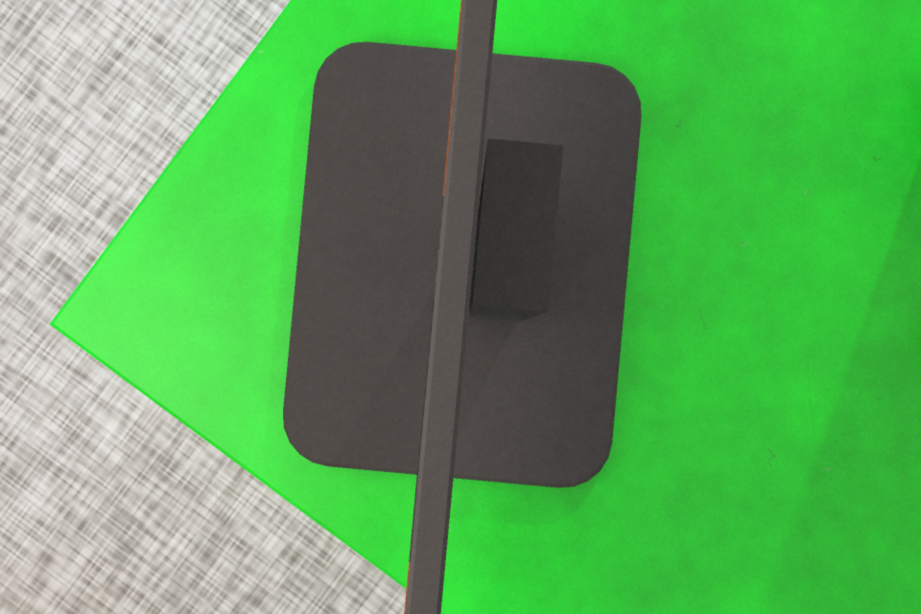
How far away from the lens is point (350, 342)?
748 millimetres

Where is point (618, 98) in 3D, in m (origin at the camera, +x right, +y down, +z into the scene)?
(0.081, -0.107, 0.751)

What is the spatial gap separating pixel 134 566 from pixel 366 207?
2.420ft

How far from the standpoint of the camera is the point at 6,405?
4.521 ft

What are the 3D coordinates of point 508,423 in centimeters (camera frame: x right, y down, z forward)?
(2.5, 6.0, 74.7)

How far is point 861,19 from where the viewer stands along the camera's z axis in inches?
30.01

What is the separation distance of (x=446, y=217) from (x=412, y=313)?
1.374ft

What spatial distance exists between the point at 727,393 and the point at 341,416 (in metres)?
0.20

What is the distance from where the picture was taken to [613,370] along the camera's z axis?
0.75 metres

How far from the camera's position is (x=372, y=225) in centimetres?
75.0

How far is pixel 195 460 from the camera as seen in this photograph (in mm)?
1377

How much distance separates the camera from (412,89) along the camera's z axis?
0.75m

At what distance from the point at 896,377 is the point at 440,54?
290 mm

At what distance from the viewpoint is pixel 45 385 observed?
137.8cm

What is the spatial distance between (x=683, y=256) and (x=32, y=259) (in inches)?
31.97

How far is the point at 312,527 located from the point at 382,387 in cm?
65.7

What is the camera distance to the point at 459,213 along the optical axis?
331mm

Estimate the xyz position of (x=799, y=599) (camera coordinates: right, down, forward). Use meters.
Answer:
(0.176, 0.151, 0.755)
